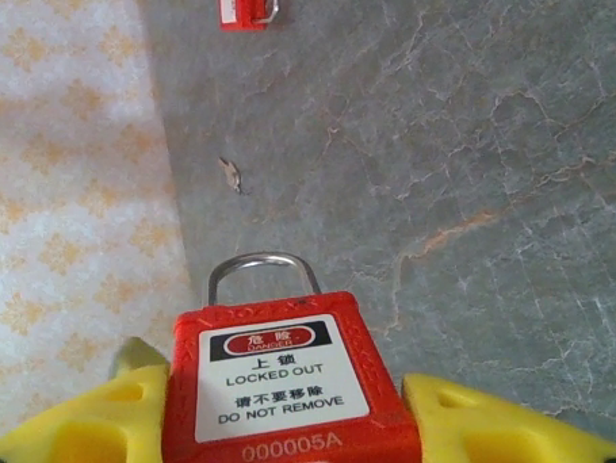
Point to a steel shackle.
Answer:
(264, 259)

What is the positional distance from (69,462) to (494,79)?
0.649 feet

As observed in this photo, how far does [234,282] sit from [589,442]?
51.0 cm

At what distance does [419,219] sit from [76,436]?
0.221 metres

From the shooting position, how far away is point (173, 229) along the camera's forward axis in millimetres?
808

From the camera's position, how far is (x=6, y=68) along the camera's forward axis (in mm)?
689

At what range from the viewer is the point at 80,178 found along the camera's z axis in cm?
74.2

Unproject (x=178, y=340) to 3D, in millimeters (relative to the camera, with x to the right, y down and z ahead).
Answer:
(-23, 20, 96)

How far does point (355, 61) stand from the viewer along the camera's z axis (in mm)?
292

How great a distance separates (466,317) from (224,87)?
324 millimetres

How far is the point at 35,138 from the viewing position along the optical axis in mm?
712

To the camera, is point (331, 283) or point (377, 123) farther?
point (331, 283)

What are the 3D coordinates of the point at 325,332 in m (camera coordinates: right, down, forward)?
(0.003, 0.018, 0.097)

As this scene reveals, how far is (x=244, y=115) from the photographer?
17.75 inches

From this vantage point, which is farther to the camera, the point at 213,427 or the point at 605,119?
the point at 605,119

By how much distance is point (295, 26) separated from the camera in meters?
0.344

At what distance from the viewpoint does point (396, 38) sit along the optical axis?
0.258 metres

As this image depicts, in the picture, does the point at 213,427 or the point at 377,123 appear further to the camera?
the point at 377,123
